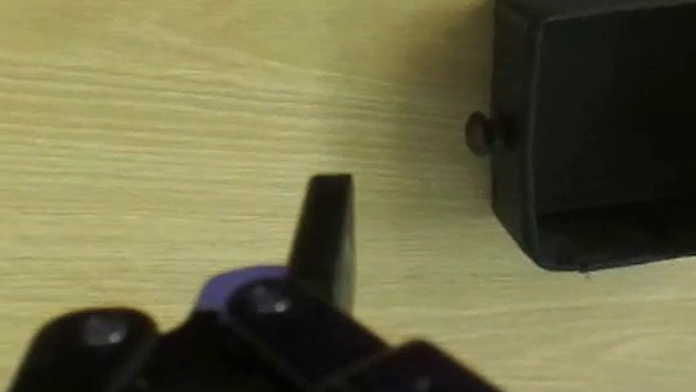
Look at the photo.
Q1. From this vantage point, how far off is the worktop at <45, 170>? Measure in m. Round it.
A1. Around 0.50m.

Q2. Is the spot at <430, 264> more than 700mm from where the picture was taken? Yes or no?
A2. No.

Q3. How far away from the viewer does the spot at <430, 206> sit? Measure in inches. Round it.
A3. Estimated at 21in.

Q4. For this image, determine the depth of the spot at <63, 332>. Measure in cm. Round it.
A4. Somewhere near 11cm.

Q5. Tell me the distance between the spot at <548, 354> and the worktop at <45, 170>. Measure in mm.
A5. Somewhere around 318mm.

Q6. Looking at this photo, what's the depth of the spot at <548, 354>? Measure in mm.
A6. Somewhere near 594mm.

